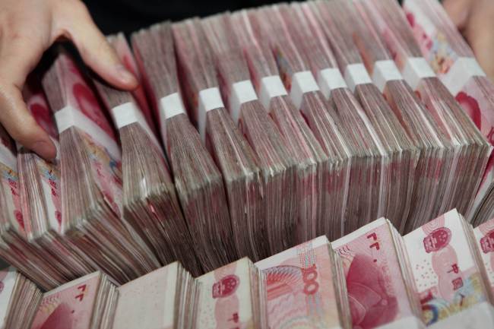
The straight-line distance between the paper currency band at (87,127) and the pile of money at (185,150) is 3 inches.
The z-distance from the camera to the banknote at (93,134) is 16 inches.
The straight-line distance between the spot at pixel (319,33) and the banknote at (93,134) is 7 inches.
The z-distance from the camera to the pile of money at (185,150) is 15 inches.
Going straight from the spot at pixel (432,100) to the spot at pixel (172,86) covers 7 inches.
